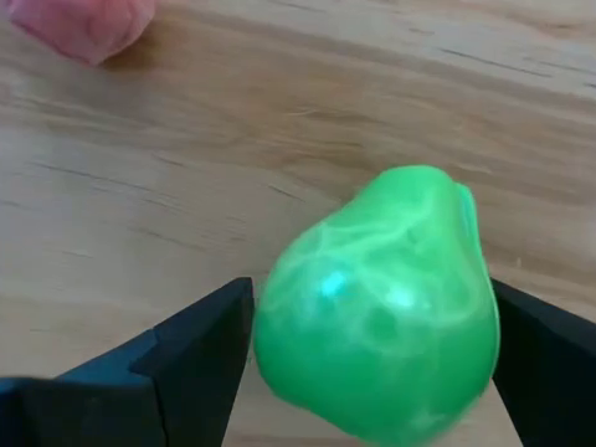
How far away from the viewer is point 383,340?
0.225 feet

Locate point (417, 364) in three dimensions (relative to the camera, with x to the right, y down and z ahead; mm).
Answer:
(21, 24, 68)

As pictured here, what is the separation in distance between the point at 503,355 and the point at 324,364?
42mm

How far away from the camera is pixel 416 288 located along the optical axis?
71mm

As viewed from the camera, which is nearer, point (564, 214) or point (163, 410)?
point (163, 410)

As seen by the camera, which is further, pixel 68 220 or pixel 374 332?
pixel 68 220

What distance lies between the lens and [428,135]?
0.10 meters

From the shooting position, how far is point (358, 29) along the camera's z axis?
9.7cm

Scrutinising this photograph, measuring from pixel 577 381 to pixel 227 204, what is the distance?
0.272ft

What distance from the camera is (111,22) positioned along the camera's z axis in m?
0.08

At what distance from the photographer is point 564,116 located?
101mm

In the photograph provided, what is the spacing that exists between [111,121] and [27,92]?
20 mm

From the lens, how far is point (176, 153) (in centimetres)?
10.3

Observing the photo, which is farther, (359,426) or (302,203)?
(302,203)

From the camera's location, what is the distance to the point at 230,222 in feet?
0.35

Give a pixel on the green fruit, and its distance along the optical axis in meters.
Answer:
(383, 312), 0.070 meters

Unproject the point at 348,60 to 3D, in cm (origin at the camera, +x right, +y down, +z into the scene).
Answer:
(1.3, -4.0, 9.9)
